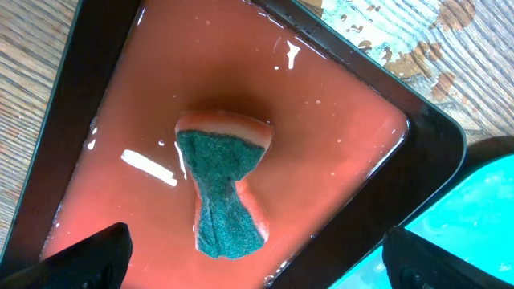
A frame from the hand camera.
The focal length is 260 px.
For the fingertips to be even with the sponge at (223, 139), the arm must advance 5 cm.
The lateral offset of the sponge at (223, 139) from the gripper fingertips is 2 cm left.
